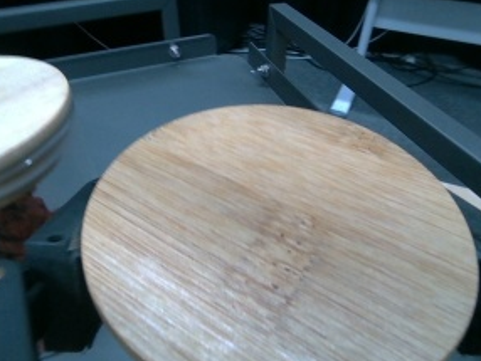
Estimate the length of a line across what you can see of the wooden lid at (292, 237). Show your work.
True span ~ 7.0 cm
Edge pixels: (81, 237), (471, 237)
Apparent span = 471 - 81 = 390 px
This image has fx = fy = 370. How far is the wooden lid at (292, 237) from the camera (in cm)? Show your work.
Distance from the camera = focal length * true span / apparent span = 370 * 7.0 / 390 = 6.6 cm
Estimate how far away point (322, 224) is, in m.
0.064
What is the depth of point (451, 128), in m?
0.139
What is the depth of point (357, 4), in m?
1.697
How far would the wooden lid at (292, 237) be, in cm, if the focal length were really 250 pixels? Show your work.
Distance from the camera = focal length * true span / apparent span = 250 * 7.0 / 390 = 4.5 cm
